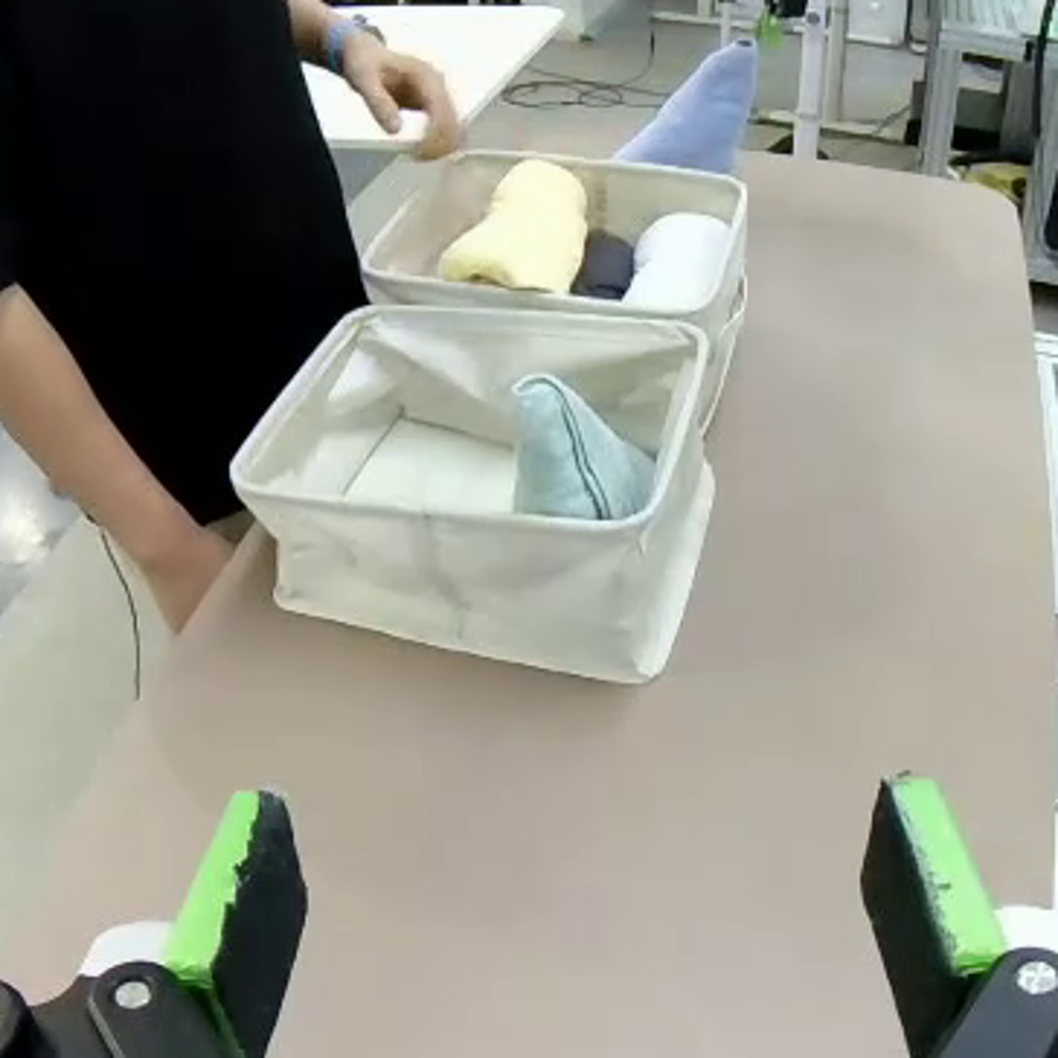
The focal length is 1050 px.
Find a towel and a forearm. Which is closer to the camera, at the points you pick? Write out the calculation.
Towel: at (576, 469), depth: about 59.0 cm
Forearm: at (10, 353), depth: about 67.7 cm
Compare the depths: 59.0 < 67.7
Closer: towel
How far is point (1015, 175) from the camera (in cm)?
258.8
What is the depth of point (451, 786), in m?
0.622
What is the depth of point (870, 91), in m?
3.641
